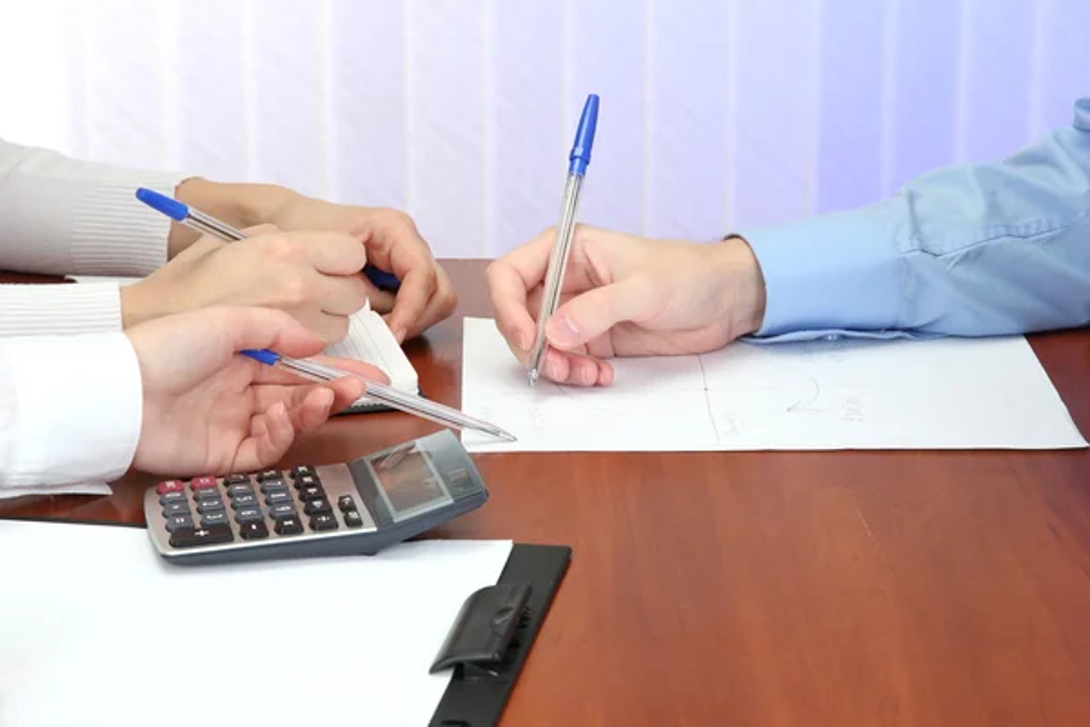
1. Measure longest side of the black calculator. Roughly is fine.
5 in
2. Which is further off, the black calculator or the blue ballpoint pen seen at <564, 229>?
the blue ballpoint pen
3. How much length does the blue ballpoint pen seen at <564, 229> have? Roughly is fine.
5 in
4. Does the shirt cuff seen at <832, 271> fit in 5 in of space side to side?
yes
